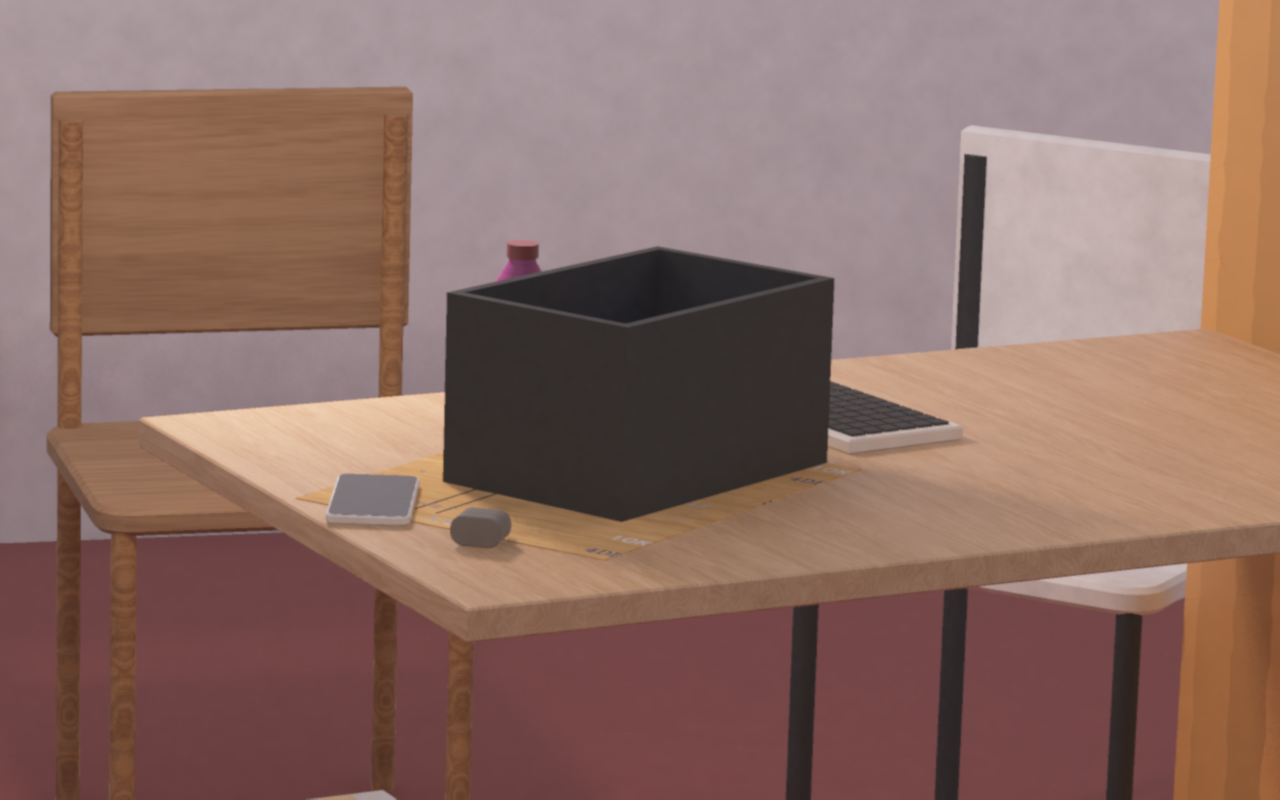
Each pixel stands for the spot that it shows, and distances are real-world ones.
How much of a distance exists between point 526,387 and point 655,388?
0.116 metres

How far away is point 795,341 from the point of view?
14.097 ft

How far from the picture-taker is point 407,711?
6.138 m

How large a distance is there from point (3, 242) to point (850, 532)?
288.4cm

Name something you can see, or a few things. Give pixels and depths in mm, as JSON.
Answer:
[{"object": "phone", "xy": [373, 499], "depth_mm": 4152}]

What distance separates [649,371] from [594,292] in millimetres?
251

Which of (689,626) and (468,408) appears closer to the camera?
(468,408)

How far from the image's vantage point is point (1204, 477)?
436.3 centimetres

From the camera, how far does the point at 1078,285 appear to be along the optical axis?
5458 millimetres

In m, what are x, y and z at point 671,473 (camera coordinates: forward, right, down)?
(4.181, 0.027, 0.063)

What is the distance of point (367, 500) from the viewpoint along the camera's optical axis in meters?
4.148

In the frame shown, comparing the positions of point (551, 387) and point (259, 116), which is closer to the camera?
point (551, 387)

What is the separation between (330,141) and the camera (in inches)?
221.40

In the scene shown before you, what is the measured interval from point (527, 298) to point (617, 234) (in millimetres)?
2741

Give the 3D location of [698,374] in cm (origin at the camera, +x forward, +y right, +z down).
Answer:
(418.9, 5.1, -2.2)

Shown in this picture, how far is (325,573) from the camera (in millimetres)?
6778

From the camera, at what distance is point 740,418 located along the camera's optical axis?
4249 millimetres

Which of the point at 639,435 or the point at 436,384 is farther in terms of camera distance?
the point at 436,384
